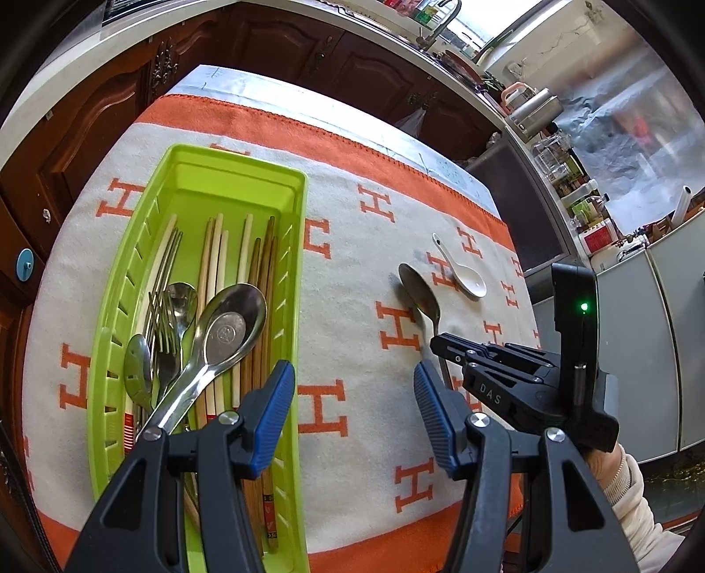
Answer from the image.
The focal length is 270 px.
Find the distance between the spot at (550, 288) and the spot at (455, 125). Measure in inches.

28.2

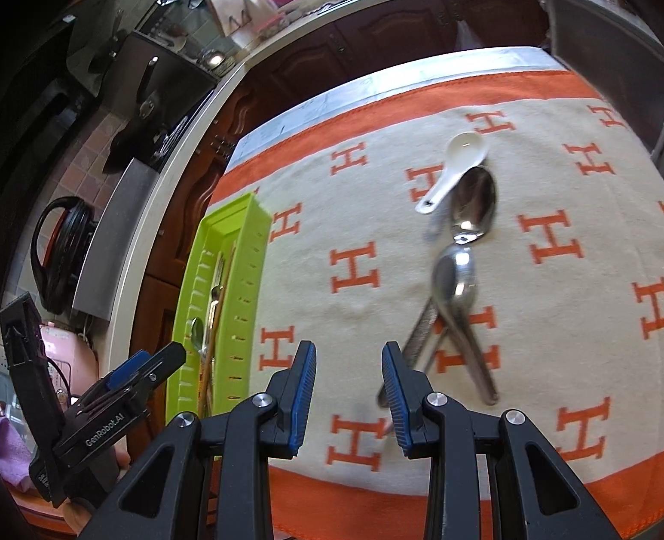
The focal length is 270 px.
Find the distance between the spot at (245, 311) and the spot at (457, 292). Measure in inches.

8.3

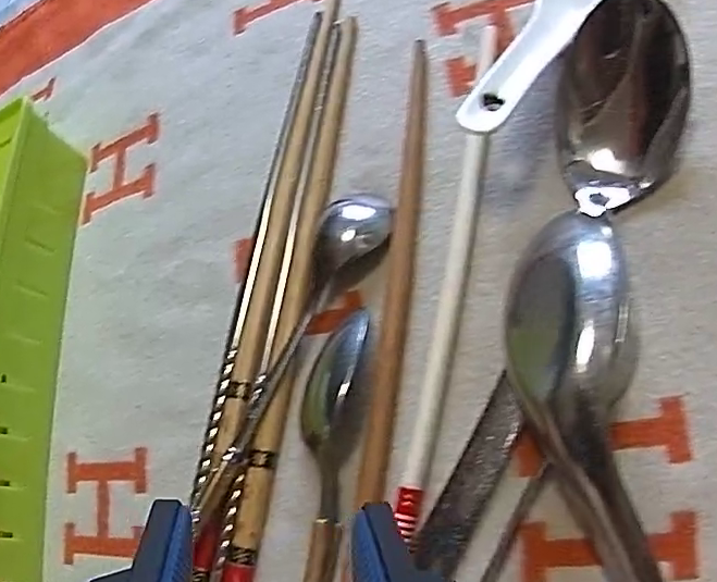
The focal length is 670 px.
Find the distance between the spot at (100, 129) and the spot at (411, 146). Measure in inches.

6.8

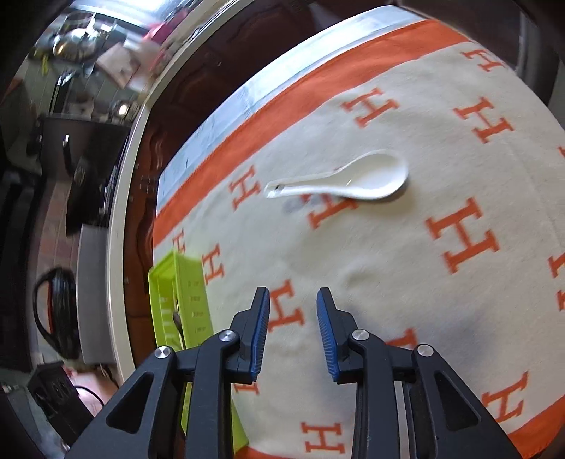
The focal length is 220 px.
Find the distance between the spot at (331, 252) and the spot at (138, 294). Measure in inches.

19.9

